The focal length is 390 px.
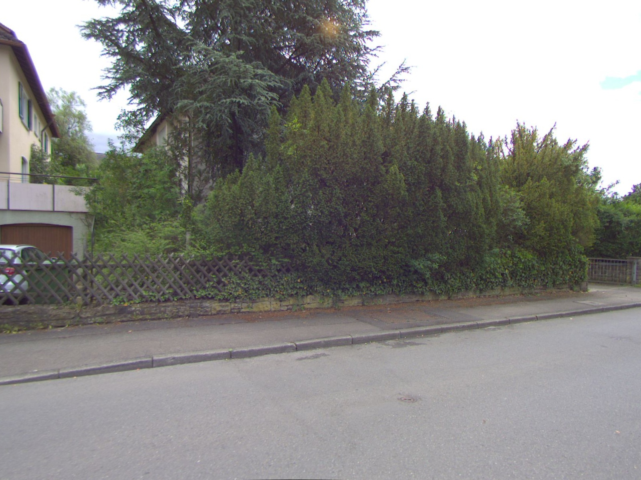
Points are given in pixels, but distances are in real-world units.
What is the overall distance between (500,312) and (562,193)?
592cm

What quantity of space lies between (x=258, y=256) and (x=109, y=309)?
271 centimetres

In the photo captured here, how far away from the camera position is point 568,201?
42.1ft

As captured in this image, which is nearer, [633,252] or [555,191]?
[555,191]

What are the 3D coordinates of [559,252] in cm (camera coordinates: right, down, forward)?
(756, 37, 1297)

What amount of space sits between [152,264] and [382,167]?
4.88 meters

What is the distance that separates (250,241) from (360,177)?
246 centimetres

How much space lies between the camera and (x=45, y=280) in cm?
619

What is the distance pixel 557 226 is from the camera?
12.1m

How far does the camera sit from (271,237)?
24.4 ft

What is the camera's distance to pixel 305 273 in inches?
317

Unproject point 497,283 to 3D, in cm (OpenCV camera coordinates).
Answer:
(500, 117, 1147)

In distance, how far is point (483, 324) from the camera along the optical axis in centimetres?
790

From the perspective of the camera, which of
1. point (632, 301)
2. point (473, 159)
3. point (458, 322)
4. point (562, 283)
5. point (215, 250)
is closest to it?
point (215, 250)

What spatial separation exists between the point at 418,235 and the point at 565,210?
632 centimetres

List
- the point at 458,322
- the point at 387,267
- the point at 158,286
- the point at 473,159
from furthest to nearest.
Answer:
the point at 473,159 → the point at 387,267 → the point at 458,322 → the point at 158,286

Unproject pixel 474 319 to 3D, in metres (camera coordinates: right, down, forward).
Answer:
(2.99, 1.48, 7.86)

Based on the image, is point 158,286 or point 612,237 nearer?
point 158,286

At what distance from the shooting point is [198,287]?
6.98m

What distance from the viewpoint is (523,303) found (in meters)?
9.91

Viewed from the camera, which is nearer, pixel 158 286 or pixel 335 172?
pixel 158 286

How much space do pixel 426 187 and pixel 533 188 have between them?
4433mm

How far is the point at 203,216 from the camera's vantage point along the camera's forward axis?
28.6 feet
